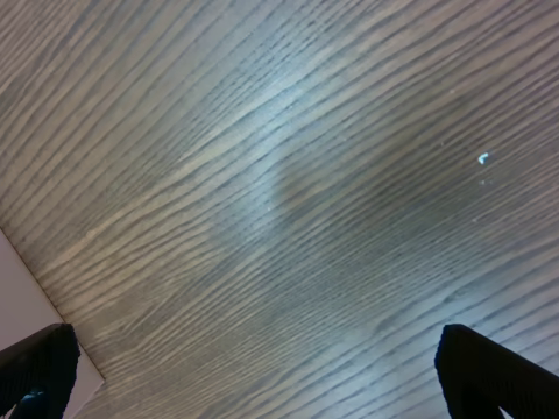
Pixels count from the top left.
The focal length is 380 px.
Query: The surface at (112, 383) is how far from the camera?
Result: About 300 millimeters
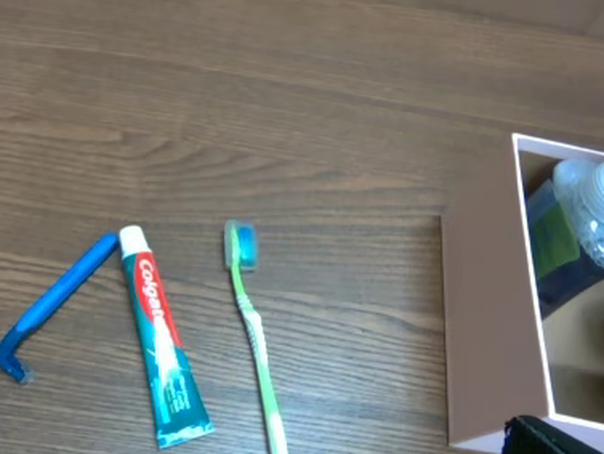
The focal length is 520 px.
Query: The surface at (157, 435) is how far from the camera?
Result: About 302 millimeters
